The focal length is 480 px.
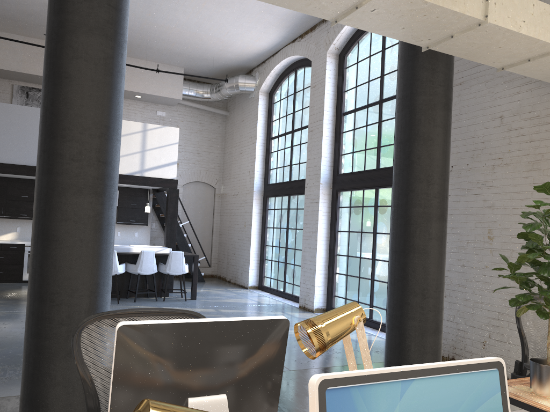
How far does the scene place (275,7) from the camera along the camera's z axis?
8.53 metres

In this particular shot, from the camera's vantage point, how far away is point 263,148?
11446 millimetres

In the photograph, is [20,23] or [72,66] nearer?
[72,66]

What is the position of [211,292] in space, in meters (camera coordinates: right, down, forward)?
(-1.40, 1.73, 10.46)

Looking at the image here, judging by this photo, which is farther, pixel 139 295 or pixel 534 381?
pixel 139 295

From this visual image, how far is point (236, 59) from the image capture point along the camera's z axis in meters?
11.3

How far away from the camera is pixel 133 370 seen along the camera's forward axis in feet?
3.94

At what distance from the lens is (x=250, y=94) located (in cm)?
1180

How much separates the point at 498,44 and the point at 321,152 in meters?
4.99

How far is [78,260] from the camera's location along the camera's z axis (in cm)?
306

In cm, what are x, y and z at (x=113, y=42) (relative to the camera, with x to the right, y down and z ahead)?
(-109, -115, 320)

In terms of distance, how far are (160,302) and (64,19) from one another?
6369 mm

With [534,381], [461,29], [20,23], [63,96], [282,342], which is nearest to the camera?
[282,342]

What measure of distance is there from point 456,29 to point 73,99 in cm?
274

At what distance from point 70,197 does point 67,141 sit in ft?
1.16

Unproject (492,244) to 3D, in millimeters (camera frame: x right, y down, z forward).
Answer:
(2392, 342, 5243)

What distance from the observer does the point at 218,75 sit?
12.5m

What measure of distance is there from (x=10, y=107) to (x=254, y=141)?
16.9 ft

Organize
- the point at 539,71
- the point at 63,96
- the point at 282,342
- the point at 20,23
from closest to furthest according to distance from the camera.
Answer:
the point at 282,342, the point at 63,96, the point at 539,71, the point at 20,23

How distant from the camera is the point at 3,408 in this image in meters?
3.59

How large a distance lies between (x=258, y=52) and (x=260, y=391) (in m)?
10.3

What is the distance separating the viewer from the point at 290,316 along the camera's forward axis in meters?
8.02

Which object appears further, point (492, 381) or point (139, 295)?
point (139, 295)
